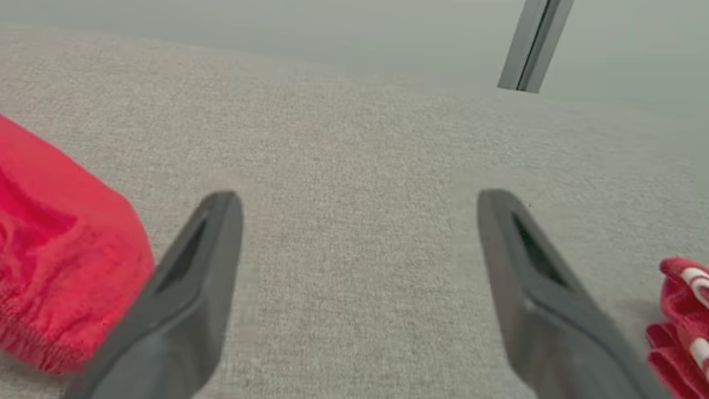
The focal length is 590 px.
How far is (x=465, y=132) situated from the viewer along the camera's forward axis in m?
0.41

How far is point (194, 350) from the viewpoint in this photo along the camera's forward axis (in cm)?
8.1

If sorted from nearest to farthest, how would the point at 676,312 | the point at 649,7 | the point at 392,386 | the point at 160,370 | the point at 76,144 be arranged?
the point at 160,370 < the point at 392,386 < the point at 676,312 < the point at 76,144 < the point at 649,7

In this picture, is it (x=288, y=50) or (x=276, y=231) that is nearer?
(x=276, y=231)

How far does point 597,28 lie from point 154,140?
684mm

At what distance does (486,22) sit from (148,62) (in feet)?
1.65

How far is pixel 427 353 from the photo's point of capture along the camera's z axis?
0.800 feet

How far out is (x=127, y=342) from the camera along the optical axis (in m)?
0.08

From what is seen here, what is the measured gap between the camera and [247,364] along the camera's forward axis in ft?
0.74

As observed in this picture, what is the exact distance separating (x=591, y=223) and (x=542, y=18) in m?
0.55

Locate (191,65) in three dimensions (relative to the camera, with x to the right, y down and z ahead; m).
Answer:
(-0.123, -0.101, 0.447)

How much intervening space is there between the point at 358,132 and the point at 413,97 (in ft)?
0.30

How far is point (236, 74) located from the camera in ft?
1.45

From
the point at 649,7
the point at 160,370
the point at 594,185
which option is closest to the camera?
the point at 160,370

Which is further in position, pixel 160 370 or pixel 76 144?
pixel 76 144

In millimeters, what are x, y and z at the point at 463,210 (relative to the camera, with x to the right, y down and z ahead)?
(60, 6, 324)

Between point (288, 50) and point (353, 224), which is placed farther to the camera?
point (288, 50)

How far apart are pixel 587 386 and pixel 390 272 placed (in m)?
0.21

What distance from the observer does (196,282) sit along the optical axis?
8.4 cm

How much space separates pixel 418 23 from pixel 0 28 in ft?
1.62

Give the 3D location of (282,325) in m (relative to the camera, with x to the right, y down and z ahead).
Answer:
(-0.029, 0.051, 0.243)

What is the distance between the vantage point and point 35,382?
20.7 centimetres

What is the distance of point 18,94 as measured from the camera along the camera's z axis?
36.0cm
